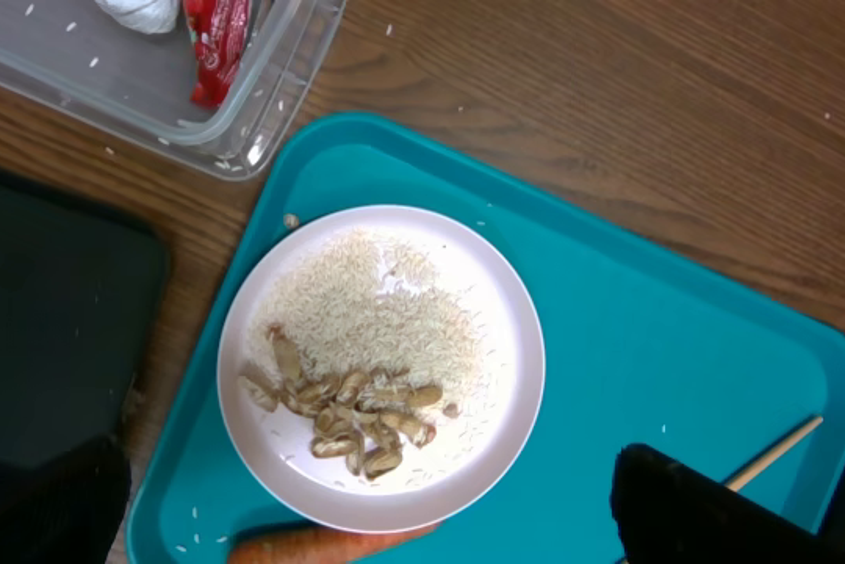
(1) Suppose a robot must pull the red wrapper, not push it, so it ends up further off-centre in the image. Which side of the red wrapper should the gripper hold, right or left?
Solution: left
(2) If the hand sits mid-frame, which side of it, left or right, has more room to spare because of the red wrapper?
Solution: right
